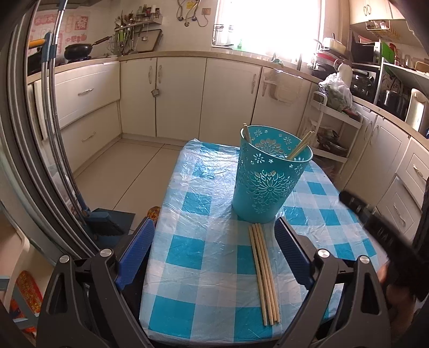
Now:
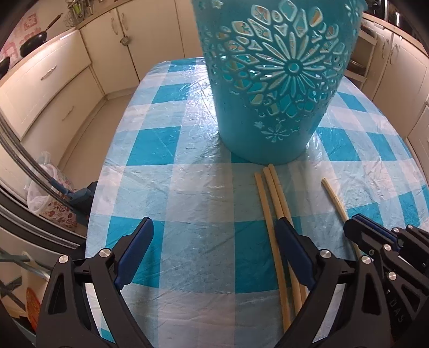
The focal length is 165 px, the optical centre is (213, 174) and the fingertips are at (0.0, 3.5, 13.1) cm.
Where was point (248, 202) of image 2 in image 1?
[244, 238]
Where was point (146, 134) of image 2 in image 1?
[191, 195]
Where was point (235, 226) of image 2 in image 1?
[238, 246]
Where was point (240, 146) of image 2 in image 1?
[242, 213]
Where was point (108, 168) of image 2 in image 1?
[168, 209]
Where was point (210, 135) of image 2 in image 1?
[227, 205]
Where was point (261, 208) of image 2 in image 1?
[250, 241]
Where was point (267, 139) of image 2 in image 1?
[256, 212]
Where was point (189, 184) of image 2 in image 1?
[217, 226]
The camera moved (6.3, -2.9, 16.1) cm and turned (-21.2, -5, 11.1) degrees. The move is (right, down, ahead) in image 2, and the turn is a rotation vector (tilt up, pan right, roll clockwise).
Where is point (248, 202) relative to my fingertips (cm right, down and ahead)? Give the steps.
Match in image 1: (244, 238)
Lens distortion: too large to triangulate
Depth by eye ≈ 13.2 cm
Right of the camera ≈ 2.9 cm
Down from the camera ≈ 2.4 cm
Offset = (right, down, depth) - fingertips = (2.9, 2.4, 13.2) - (0.0, 3.5, 13.1) = (2.9, -1.1, 0.1) cm
Between the fingers? maybe
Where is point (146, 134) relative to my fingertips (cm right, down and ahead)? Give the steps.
Match in image 1: (191, 195)
Lens distortion: too large to triangulate
Depth by eye ≈ 18.4 cm
Right of the camera ≈ -8.1 cm
Down from the camera ≈ -4.8 cm
Offset = (right, down, depth) - fingertips = (-8.1, -4.8, 18.4) - (0.0, 3.5, 13.1) = (-8.1, -8.3, 5.3) cm
Between the fingers? no
